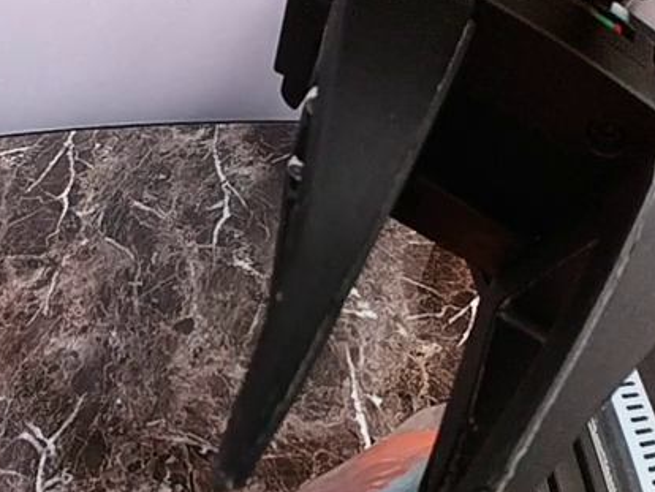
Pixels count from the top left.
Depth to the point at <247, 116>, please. Estimated at 69.0 cm.
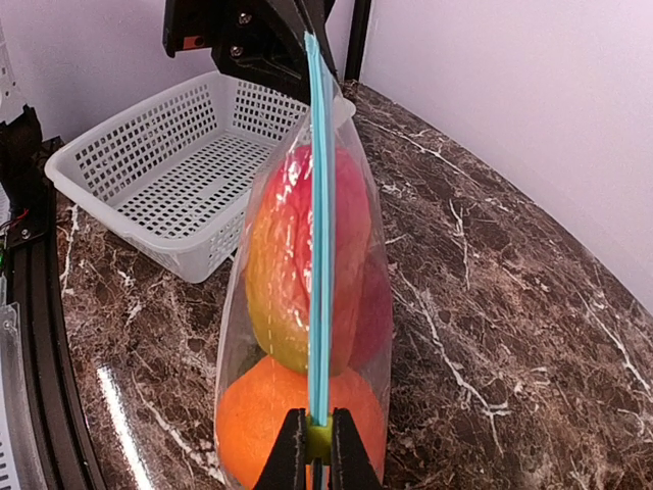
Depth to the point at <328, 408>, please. Estimated at 8.6 cm.
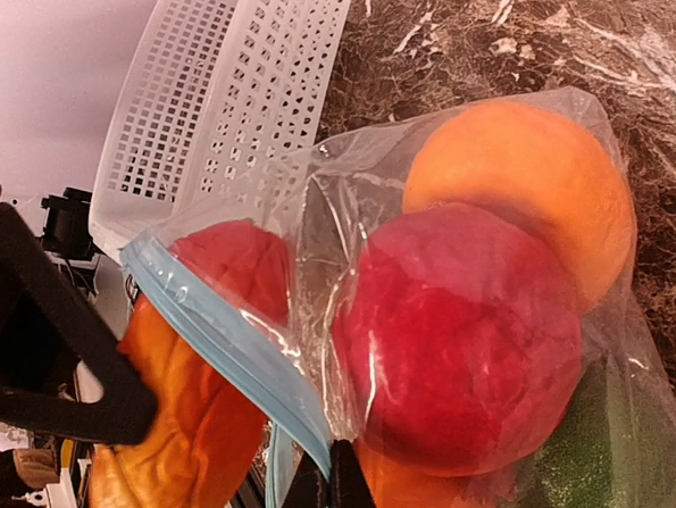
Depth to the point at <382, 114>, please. Estimated at 23.6 cm.
